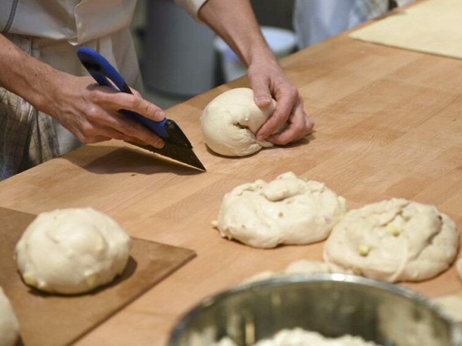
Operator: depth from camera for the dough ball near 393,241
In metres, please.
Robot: 1.451 metres
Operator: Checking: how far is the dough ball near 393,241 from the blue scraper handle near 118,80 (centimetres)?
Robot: 46.7 centimetres
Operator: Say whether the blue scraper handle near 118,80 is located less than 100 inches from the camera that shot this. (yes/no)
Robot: Yes
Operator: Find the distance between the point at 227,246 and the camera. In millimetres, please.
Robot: 1501 millimetres
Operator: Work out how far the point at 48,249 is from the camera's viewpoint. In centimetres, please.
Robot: 139.3 centimetres
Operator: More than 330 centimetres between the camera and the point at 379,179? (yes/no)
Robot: No
